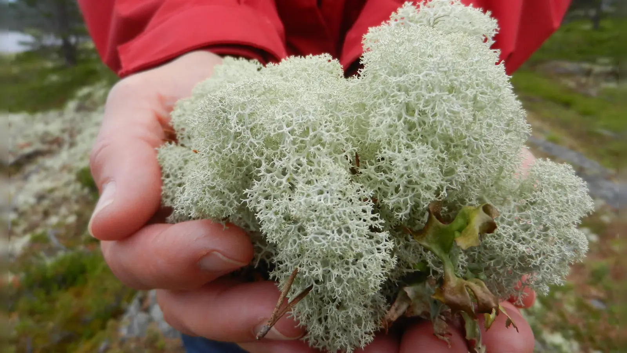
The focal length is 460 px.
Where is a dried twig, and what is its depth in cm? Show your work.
Position in the image: (279, 302)
Opposite edges: (259, 339), (298, 269)
Apparent size = sqrt((298 - 259)^2 + (339 - 269)^2) = 80 px
True size ≈ 3.5 cm
Distance = focal length * true size / apparent size = 460 * 3.5 / 80 = 20.1 cm
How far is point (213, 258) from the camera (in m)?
0.212
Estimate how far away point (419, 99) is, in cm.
19.6
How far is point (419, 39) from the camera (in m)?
0.204
